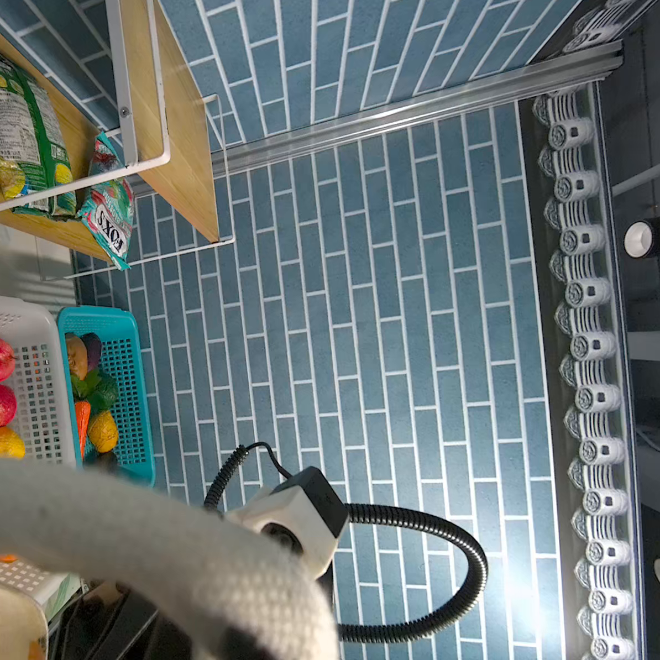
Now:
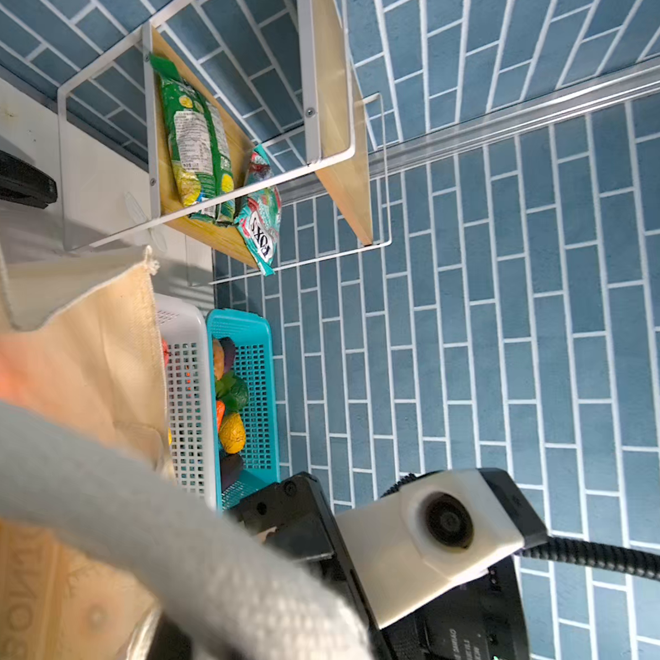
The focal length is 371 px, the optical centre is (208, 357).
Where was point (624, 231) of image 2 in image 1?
[410, 234]
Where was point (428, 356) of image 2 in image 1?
[277, 342]
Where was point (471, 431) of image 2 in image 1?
[312, 407]
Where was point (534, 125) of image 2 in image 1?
[348, 139]
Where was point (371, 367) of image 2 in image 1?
[231, 355]
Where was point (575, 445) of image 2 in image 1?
[385, 410]
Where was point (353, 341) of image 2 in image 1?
[214, 331]
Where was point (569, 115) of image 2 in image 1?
[373, 134]
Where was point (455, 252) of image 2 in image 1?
[294, 249]
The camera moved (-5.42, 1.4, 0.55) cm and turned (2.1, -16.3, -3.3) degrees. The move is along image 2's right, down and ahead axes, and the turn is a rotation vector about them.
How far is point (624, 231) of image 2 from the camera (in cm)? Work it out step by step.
Same point in image 1: (410, 234)
Lens distortion: small, but non-square pixels can throw off triangulation
Depth by eye: about 53.1 cm
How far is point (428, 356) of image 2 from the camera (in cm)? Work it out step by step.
Same point in image 1: (277, 342)
Lens distortion: small
With the camera's turn undone = (277, 342) rotated by (-2.1, 16.3, 3.3) degrees = (396, 363)
Parallax in x = 396 - 428 = -32 px
Pixels from centre = 396 - 208 = 188 px
Depth = (focal length * move right - pixels from centre * move ahead) / parallax = (371 * (-5.42) - 188 * 0.55) / (-32) = (-2010.82 - 103.4) / (-32) = -2114.22 / (-32) = 66.1 cm
